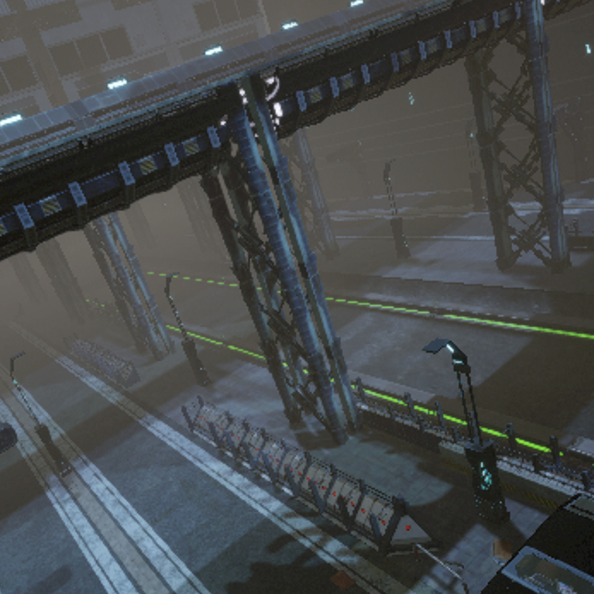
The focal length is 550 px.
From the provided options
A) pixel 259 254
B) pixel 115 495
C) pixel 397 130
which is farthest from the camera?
pixel 397 130

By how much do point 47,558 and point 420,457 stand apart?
13.1 meters

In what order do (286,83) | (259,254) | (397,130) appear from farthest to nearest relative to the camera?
(397,130) → (259,254) → (286,83)

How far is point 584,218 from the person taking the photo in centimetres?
3159

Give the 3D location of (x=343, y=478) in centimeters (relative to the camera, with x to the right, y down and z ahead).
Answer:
(141, 587, 1737)

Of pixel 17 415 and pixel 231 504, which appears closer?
pixel 231 504

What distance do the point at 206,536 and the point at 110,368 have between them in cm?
1511

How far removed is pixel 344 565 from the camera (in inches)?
558

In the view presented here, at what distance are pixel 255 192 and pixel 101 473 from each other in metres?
13.6

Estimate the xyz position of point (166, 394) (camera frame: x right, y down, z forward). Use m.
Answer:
(-6.58, 4.95, 26.48)

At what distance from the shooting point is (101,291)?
5532 centimetres

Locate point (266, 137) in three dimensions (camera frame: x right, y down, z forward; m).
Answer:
(-0.96, -4.36, 15.78)

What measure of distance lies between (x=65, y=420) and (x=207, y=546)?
14.6 metres

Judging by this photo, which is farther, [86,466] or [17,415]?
[17,415]

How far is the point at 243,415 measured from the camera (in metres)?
22.6

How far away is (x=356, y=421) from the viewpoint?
19.3 meters

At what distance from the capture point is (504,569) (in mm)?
10876

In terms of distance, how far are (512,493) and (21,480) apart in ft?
65.3

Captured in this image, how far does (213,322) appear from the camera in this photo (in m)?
37.1

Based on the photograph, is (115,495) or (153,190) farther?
(115,495)

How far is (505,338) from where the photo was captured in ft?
81.1

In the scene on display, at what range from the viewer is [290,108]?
16256 millimetres

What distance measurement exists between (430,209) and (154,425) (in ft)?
87.7
